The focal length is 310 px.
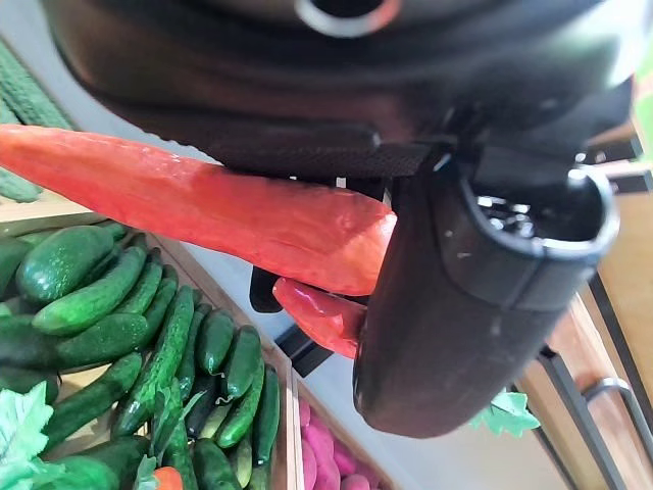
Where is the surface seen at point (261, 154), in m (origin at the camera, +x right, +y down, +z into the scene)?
(-0.019, -0.024, 0.072)

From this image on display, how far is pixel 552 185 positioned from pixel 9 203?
18.09 inches

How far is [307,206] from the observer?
0.317 feet

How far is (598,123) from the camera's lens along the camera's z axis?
4.9cm

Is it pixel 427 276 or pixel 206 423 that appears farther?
pixel 206 423

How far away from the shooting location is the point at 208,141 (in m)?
0.06

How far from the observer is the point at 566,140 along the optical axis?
5.2 cm

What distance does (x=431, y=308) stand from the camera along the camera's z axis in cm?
6.4

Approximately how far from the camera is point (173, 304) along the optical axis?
436mm

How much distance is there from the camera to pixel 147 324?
0.37 metres

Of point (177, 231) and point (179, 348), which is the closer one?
point (177, 231)

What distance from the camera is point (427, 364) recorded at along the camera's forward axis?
0.238ft

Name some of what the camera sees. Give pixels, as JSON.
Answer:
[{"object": "carrot", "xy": [195, 204]}]

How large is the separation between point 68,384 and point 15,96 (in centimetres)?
39.1

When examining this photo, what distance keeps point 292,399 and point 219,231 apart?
0.52m

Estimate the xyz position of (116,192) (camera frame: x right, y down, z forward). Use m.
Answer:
(-0.073, -0.021, 0.099)

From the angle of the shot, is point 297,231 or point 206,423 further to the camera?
point 206,423

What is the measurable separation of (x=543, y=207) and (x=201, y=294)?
23.97 inches
